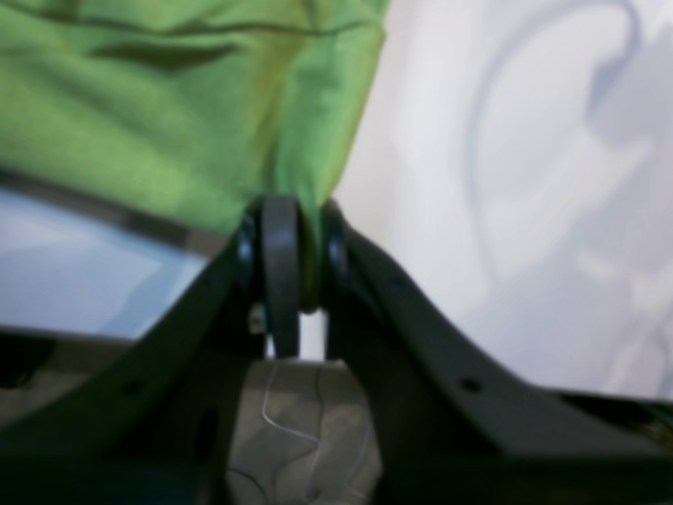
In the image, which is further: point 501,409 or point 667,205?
point 667,205

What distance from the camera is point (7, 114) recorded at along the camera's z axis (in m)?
0.103

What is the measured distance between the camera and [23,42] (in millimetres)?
101

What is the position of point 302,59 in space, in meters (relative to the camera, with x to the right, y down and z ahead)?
(-0.011, -0.062, 0.124)

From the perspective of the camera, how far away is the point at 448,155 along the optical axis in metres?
0.175

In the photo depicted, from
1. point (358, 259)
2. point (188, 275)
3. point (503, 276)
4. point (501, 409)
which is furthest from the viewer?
point (503, 276)

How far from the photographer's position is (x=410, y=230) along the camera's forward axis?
178 mm

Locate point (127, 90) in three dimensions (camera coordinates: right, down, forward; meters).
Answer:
(-0.063, -0.049, 0.111)

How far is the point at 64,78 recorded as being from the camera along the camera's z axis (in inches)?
4.16

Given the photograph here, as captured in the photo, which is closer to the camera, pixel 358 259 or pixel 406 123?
pixel 358 259

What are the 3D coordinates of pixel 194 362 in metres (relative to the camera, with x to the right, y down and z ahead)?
(-0.023, 0.018, 0.062)

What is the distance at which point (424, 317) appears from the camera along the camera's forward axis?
0.241 ft

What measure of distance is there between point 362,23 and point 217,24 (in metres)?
0.044

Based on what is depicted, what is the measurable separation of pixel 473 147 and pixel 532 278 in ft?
0.259

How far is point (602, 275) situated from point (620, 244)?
0.019 metres

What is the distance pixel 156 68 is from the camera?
0.370 ft

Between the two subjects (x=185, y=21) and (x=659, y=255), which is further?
(x=659, y=255)

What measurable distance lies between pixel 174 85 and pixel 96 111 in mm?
25

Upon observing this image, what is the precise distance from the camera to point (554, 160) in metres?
0.196

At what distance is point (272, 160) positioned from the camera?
0.413 feet

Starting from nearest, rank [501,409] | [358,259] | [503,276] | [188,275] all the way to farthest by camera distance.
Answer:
[501,409]
[358,259]
[188,275]
[503,276]
